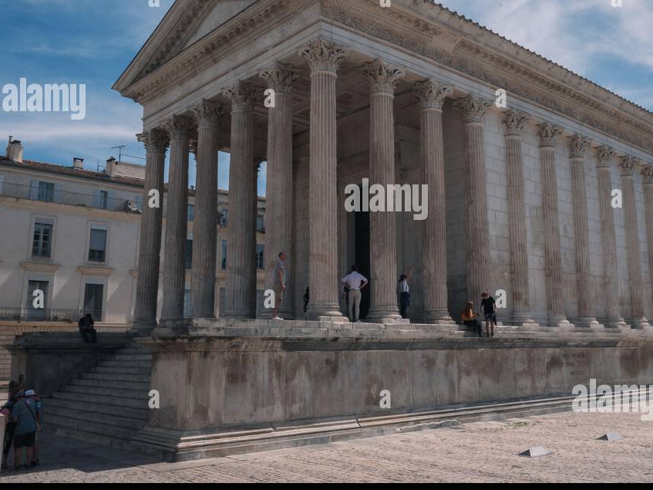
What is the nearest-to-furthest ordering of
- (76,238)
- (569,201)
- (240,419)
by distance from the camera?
(240,419) < (569,201) < (76,238)

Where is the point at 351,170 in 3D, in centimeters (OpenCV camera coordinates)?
(90, -259, 2278)

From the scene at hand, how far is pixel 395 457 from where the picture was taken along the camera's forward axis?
36.4ft

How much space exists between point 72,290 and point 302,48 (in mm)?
28240

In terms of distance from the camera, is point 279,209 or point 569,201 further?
point 569,201

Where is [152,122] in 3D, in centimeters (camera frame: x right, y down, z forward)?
(-589, -418, 2298)

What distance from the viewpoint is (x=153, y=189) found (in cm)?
2269

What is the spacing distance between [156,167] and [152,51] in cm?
388

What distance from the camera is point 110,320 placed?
1609 inches

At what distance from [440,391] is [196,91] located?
11.9m

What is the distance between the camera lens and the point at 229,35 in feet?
61.7

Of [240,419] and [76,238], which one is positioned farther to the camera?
[76,238]

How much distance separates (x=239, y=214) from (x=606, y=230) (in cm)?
1382

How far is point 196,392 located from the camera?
38.0 feet

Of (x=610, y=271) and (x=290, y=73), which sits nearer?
(x=290, y=73)

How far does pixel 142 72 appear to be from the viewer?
2330 centimetres

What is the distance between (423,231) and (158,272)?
959 centimetres

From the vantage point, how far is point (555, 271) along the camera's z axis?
818 inches

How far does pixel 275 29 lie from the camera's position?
17.5 m

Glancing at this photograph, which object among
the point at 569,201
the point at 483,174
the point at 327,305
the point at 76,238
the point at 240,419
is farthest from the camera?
the point at 76,238

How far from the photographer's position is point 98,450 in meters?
12.8

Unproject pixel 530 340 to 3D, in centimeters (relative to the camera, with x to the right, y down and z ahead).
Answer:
(581, 273, 1838)

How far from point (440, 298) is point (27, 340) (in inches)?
444
